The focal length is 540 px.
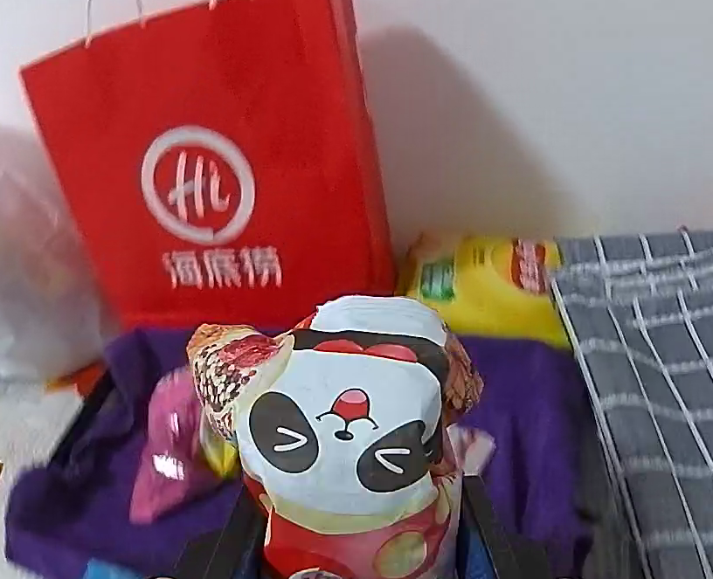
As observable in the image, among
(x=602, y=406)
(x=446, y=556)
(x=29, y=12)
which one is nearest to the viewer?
(x=446, y=556)

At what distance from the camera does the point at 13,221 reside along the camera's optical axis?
38.1 cm

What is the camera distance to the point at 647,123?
0.396 meters

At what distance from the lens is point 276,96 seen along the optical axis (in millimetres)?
299

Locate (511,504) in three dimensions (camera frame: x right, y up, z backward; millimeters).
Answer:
(87, -118, -274)

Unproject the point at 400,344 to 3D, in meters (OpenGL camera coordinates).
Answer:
(0.008, -0.010, -0.100)

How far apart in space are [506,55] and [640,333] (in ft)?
0.772

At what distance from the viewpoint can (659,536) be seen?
20.8 centimetres

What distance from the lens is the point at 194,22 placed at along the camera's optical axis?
0.276 m

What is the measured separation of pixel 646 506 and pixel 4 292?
1.541 feet

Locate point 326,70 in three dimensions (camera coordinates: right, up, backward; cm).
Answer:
(-1.7, 12.3, -28.4)

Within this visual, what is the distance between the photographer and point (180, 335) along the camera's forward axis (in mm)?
416

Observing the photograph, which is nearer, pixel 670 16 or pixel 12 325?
pixel 670 16

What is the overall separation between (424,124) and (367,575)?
0.393m

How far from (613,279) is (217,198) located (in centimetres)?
29.1

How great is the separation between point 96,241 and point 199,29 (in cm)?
19.1

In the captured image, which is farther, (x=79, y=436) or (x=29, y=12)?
(x=29, y=12)

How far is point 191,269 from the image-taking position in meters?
0.389

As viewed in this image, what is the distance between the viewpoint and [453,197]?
45.9 cm

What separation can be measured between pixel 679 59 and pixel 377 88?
257 mm

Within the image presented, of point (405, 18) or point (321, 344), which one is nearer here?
point (321, 344)

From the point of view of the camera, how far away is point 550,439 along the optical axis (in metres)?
0.283

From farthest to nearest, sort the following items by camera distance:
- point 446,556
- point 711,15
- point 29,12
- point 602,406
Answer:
point 29,12, point 711,15, point 602,406, point 446,556
